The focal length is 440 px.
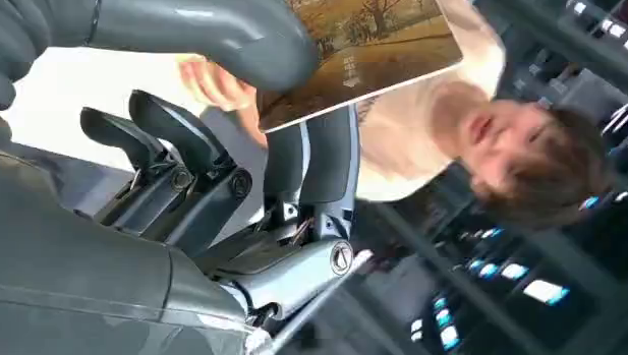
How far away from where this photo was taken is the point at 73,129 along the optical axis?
1.670ft

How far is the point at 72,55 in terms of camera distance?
0.435 m

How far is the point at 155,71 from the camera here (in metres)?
0.545

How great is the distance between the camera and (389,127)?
881 millimetres

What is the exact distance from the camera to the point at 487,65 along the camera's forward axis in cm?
83.7

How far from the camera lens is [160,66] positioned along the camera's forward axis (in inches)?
21.45
